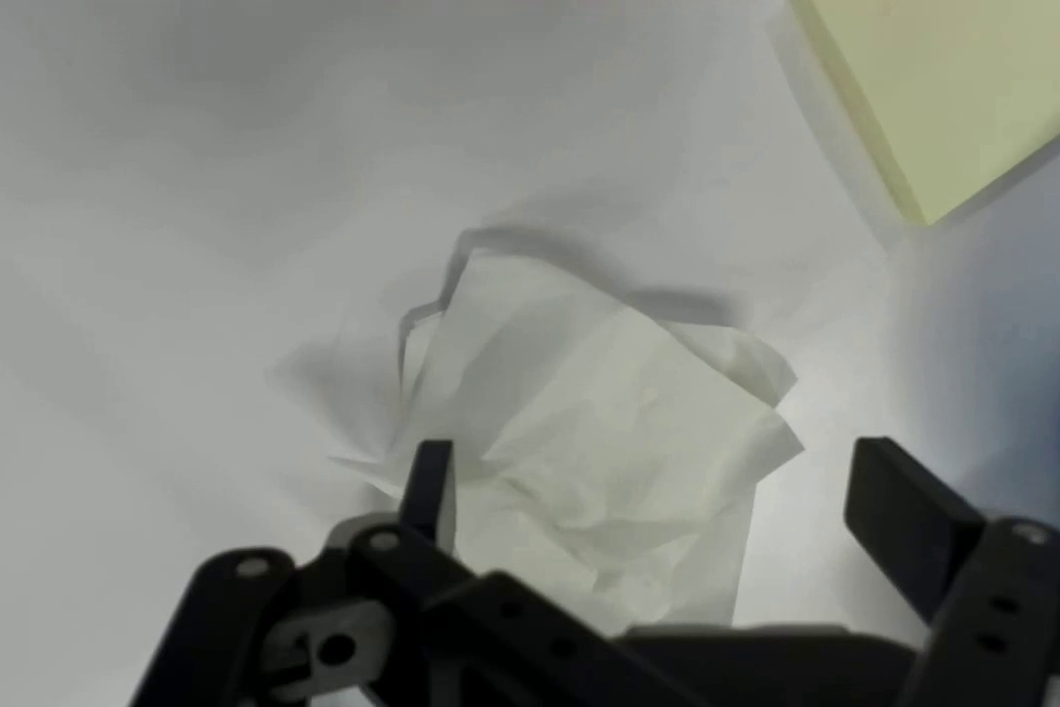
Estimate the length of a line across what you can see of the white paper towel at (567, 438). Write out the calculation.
True span ≈ 13.5 cm
Edges: (402, 370), (748, 513)
Apparent span = √((748 − 402)² + (513 − 370)²) = 374 px
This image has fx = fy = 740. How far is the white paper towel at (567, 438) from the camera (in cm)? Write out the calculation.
Distance = focal length × true span ÷ apparent span = 740 × 13.5 ÷ 374 = 26.7 cm
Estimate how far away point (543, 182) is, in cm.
22.0
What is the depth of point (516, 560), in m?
0.265
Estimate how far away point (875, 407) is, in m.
0.259
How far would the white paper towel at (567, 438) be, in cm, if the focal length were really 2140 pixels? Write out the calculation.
Distance = focal length × true span ÷ apparent span = 2140 × 13.5 ÷ 374 = 77.2 cm
